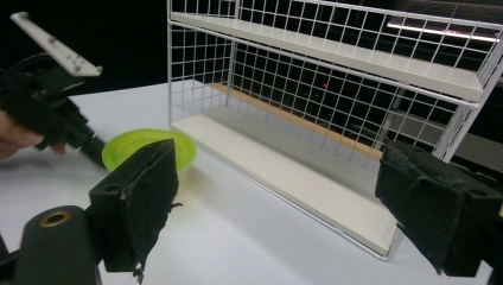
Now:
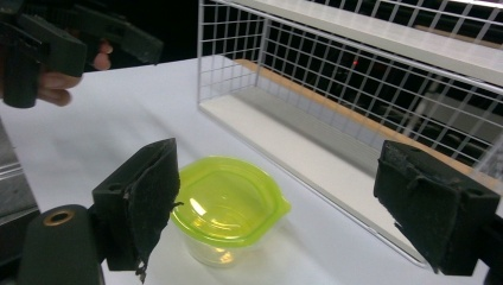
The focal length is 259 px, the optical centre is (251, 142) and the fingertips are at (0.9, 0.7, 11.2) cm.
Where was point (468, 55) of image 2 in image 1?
[427, 72]
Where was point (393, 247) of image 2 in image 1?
[357, 244]
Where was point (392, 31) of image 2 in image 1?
[359, 53]
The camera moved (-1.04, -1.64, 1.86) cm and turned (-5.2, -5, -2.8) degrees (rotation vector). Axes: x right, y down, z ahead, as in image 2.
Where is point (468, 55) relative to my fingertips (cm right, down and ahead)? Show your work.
Same point in image 1: (427, 72)
Lens distortion: small
With the camera's turn undone = (427, 72) rotated by (5.2, 5, 2.8) degrees = (472, 50)
Parallax in y = 50 - 55 = -5 px, too small to triangulate
Depth by eye ~ 22.7 cm
Right of the camera ~ 19.2 cm
Down from the camera ~ -7.7 cm
Offset = (right, down, depth) - fingertips = (19.2, -7.7, 22.7) - (0.9, 0.7, 11.2) = (18.3, -8.4, 11.5) cm
Between the fingers? no
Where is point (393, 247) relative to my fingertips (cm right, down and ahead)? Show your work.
Same point in image 1: (357, 244)
Lens distortion: small
With the camera's turn undone = (357, 244) rotated by (5.2, 5, 2.8) degrees = (376, 227)
Parallax in y = 227 - 247 = -20 px
Pixels from centre = 227 - 142 = 85 px
Depth = (focal length * move down - pixels from centre * move ahead) / parallax = (259 * (-1.64) - 85 * 1.86) / (-20) = (-424.76 - 158.1) / (-20) = -582.86 / (-20) = 29.1 cm
Right of the camera ~ 16.2 cm
Down from the camera ~ 12.0 cm
Offset = (right, down, depth) - fingertips = (16.2, 12.0, 29.1) - (0.9, 0.7, 11.2) = (15.3, 11.3, 17.9) cm
Between the fingers? no
